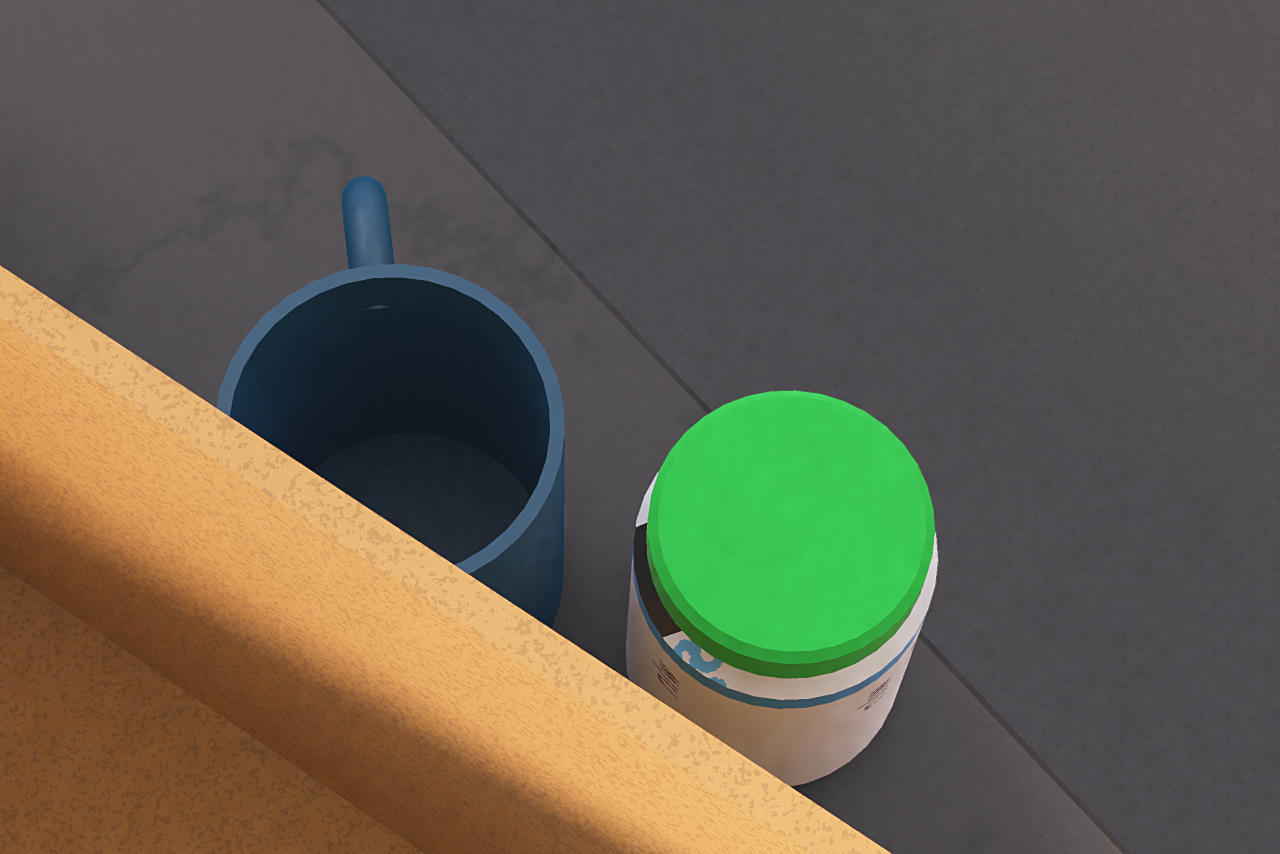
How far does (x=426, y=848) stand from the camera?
737 mm

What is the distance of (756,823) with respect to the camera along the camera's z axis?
53.1cm

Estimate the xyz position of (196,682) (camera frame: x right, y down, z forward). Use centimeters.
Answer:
(-9.9, 5.7, 73.7)

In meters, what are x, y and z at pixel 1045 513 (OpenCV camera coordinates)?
(0.204, 0.044, 1.664)

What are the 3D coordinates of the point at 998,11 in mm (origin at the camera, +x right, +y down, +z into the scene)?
(191, -221, 1759)

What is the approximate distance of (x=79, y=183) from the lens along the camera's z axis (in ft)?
2.631

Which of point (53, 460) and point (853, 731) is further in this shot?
point (853, 731)

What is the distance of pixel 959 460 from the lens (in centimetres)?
167.2

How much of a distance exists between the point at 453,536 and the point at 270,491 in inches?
8.89

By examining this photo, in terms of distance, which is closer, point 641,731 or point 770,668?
point 641,731

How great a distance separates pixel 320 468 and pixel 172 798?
0.278 feet

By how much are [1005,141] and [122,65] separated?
976 millimetres

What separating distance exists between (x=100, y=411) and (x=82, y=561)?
13.5cm

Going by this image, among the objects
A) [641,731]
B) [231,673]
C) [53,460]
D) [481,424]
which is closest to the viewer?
[641,731]

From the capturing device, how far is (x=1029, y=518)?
1.663 metres

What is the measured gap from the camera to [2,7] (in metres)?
0.817

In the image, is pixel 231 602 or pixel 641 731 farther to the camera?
pixel 231 602

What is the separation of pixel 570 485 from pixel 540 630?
242 mm

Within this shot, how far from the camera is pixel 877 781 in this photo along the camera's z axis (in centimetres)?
75.6

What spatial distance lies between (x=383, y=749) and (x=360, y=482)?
0.117m

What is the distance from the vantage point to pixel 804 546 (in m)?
0.666

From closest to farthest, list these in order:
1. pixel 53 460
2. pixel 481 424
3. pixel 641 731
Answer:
1. pixel 641 731
2. pixel 53 460
3. pixel 481 424

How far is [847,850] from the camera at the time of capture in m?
0.527
